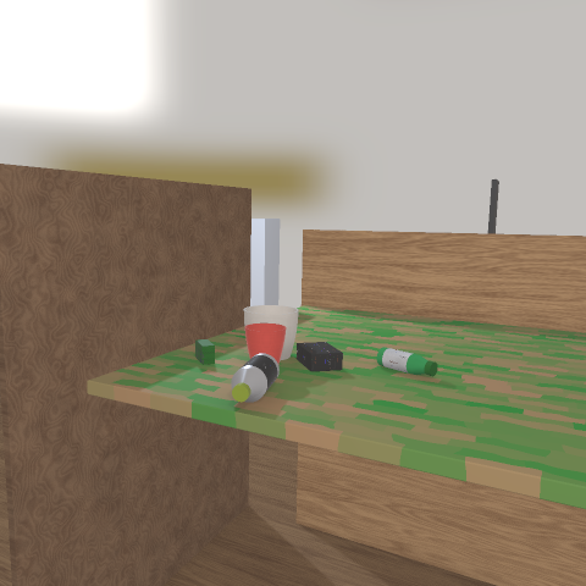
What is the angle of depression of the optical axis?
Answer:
8°
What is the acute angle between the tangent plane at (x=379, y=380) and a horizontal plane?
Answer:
0°
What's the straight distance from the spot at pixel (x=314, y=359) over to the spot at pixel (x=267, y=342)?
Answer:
0.112 m
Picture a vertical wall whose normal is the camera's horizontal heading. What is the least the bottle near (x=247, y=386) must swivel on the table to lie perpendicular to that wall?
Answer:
12°
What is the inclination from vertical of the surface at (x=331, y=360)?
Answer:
0°
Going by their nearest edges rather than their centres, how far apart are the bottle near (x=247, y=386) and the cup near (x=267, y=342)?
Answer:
0.066 m
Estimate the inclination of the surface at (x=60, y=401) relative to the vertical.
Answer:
0°
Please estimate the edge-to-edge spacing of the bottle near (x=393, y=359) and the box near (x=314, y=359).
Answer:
0.084 m
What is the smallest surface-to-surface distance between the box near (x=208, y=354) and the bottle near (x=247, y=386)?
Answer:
0.158 m
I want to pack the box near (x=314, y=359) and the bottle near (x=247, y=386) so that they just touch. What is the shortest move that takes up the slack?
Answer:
0.123 m
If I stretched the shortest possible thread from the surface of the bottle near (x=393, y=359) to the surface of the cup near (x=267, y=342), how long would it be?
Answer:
0.213 m
